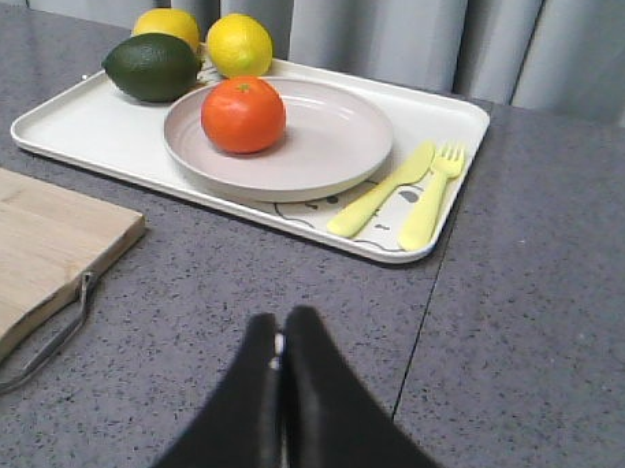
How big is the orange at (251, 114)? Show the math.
True span ≈ 7.0 cm
Opposite edges: (201, 114), (285, 114)
Span in the image = 285 - 201 = 84 px
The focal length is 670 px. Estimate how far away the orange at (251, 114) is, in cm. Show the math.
Distance = focal length * true span / span in the image = 670 * 7.0 / 84 = 55.8 cm
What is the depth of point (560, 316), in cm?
43.7
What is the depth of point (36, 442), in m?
0.34
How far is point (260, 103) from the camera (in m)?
0.55
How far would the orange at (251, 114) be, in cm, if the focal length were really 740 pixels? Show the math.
Distance = focal length * true span / span in the image = 740 * 7.0 / 84 = 61.7 cm
